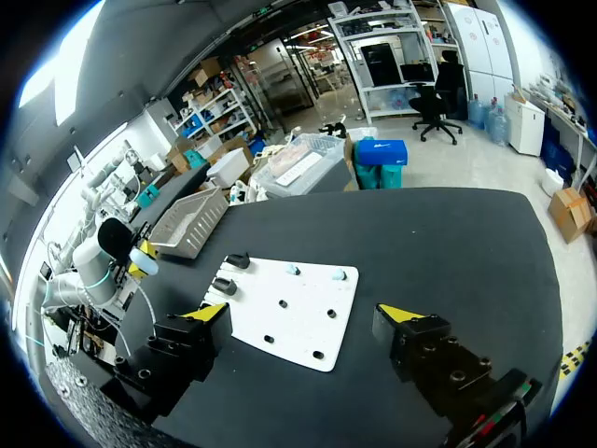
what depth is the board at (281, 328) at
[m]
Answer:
0.27
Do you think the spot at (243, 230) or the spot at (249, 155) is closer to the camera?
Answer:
spot at (243, 230)
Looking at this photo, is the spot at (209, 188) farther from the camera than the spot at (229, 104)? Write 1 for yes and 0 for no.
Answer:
0
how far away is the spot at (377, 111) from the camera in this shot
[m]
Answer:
2.39
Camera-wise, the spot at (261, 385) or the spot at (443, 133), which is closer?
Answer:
spot at (261, 385)
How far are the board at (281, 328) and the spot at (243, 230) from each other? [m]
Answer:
0.30
